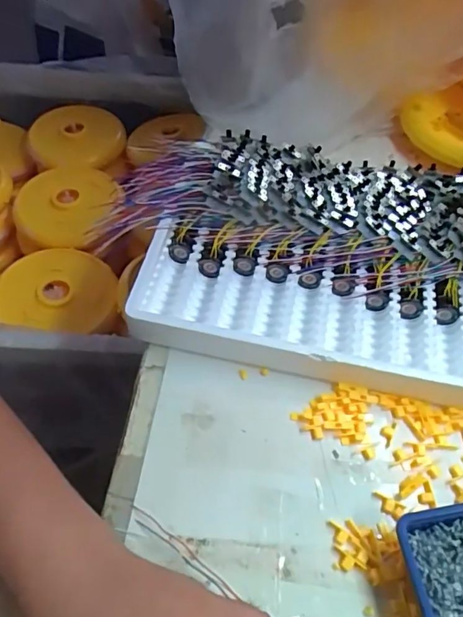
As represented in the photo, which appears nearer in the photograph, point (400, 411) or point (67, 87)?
point (400, 411)

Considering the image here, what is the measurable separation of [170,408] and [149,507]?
0.262ft

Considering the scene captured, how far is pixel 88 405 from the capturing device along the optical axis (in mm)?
706

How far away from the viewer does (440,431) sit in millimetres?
419

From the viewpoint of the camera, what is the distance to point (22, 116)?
105.2cm

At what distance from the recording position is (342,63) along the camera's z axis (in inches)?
24.70

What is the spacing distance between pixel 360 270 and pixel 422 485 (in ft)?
0.657

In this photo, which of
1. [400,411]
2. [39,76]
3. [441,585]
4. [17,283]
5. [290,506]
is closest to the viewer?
[441,585]

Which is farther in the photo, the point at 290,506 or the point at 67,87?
the point at 67,87

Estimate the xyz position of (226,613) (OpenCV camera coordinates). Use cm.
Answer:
(-0.3, 16.3, 26.0)

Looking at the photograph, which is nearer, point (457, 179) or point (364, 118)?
point (457, 179)

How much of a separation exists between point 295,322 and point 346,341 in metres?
0.050

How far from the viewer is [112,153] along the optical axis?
36.76 inches

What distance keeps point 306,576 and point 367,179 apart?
0.386 metres

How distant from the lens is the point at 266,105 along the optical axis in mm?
633

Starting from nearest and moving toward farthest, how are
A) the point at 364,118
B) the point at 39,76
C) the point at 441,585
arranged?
the point at 441,585, the point at 364,118, the point at 39,76

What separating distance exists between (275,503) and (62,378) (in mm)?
389

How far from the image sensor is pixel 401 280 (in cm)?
46.8

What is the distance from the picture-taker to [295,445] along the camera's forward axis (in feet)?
1.328

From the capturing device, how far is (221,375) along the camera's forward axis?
436 mm

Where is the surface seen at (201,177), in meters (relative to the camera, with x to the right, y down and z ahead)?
(-0.032, -0.138, 0.514)

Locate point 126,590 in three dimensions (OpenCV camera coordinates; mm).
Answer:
(-53, 142, 245)

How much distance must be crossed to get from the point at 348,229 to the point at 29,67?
0.861 metres
